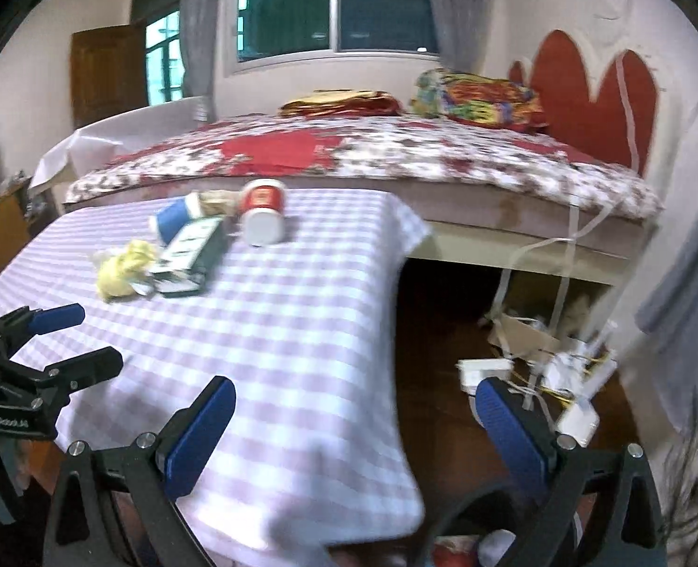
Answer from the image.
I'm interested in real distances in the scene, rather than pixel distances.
The spot at (525,313) from the spot at (426,348), distance? Answer in a sentence.
Answer:
The straight-line distance between the spot at (525,313) and the spot at (426,348) is 36.0 cm.
Is the spot at (443,104) nearer the camera than the spot at (231,445), or is it the reverse? Answer in a sentence.
Answer:
Of the spot at (231,445) and the spot at (443,104), the one nearer the lens is the spot at (231,445).
What distance is the spot at (382,480) from the camera at? Answer in a sentence.
Answer:
The distance from the camera to the spot at (382,480) is 18.4 cm.
Does the camera see the spot at (426,348) at a greater distance than the spot at (224,219)? True or false?
Answer:
True
Which of these two is further from the camera: the spot at (368,363), the spot at (525,313)? Answer in a sentence.
Answer:
Comparing the spot at (368,363) with the spot at (525,313), the object at greater depth is the spot at (525,313).
